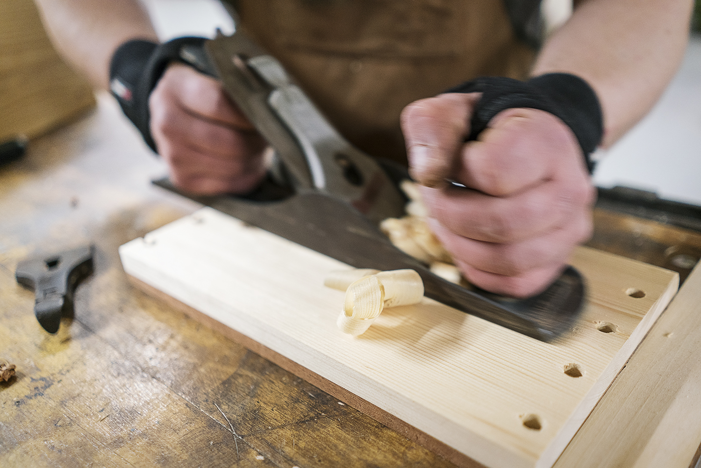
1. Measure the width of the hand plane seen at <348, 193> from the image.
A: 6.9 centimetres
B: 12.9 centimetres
A: 6.9 centimetres
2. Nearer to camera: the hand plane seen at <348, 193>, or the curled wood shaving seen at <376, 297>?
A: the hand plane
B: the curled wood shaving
B: the curled wood shaving
